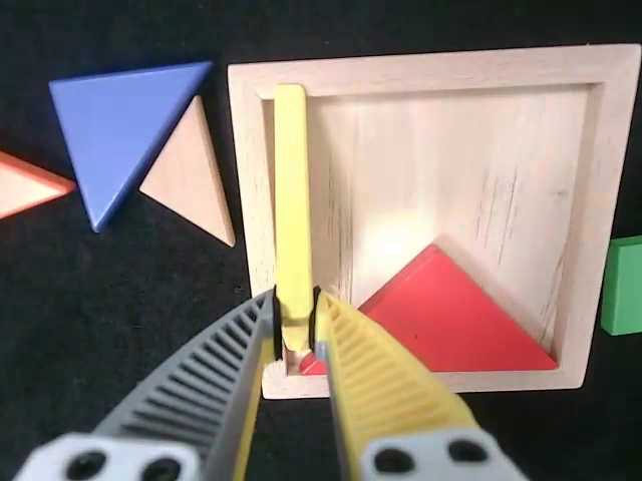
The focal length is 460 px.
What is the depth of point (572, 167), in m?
0.14
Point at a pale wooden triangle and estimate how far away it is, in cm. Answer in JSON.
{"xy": [182, 180], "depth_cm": 14.1}
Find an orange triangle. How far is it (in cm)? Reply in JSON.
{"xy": [27, 185], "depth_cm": 14.5}
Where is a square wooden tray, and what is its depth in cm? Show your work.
Location: (487, 154)
Edge pixels: (245, 232), (612, 215)
Apparent span = √((612 - 245)² + (232 - 215)²) = 367 px
Physical span ≈ 11.6 cm
Distance from the camera = focal length · physical span / apparent span = 460 · 11.6 / 367 = 14.5 cm
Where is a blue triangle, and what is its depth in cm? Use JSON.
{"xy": [114, 115], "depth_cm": 13.2}
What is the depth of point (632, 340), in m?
0.17
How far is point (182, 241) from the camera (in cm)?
15.4
